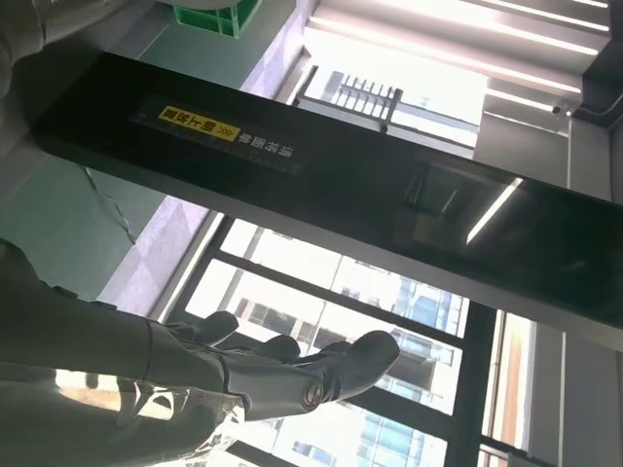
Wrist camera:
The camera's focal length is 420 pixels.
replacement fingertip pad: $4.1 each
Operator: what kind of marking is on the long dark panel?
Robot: it has a yellow patch with dark characters, next to some paler printed characters.
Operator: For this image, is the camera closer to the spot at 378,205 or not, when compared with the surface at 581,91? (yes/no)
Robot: Yes
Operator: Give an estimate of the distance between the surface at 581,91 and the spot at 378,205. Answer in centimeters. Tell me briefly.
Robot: Straight line: 391.4 cm.
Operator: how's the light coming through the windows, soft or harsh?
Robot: harsh and very bright
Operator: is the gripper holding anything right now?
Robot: no, it doesn't look like the gripper is holding anything.
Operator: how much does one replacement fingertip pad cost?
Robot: $4.1
